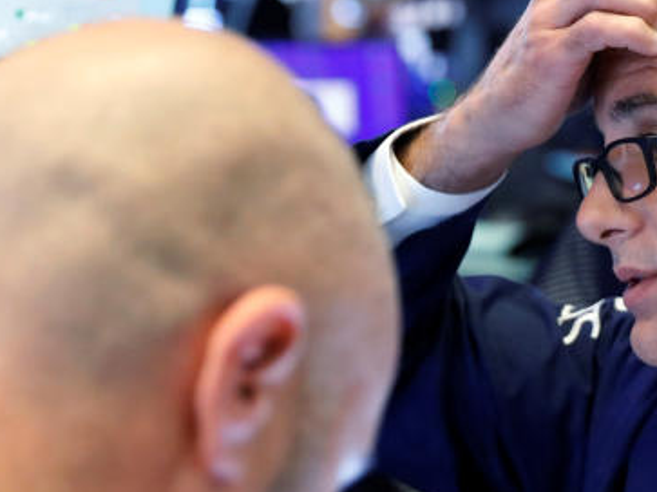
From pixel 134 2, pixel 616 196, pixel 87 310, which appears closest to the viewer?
pixel 87 310

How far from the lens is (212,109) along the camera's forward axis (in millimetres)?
713

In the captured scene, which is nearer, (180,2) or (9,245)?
(9,245)

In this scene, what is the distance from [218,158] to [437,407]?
3.47 feet

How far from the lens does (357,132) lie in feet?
16.3

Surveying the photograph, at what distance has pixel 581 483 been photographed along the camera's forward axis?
1720 millimetres

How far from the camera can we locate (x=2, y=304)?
2.27 feet

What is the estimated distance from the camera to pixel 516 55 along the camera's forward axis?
157 cm

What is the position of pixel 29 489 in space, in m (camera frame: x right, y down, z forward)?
(-0.12, 0.10, 0.68)

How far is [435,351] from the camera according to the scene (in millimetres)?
1737

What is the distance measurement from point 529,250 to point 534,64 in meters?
2.65

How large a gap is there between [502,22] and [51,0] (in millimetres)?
6098

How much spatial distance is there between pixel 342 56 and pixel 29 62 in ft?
14.0

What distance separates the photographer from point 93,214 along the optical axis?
689mm

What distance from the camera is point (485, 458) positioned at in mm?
1740

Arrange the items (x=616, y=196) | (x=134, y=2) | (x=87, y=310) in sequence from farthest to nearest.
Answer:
(x=134, y=2) → (x=616, y=196) → (x=87, y=310)

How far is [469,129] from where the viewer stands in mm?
1639

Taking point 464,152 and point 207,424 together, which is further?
point 464,152

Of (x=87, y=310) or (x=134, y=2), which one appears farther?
(x=134, y=2)

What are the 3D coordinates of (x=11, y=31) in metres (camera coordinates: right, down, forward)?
(-0.33, -0.22, 1.77)

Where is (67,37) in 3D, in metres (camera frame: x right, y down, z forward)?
(-0.12, -0.09, 0.76)

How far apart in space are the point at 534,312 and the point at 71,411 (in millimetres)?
1169
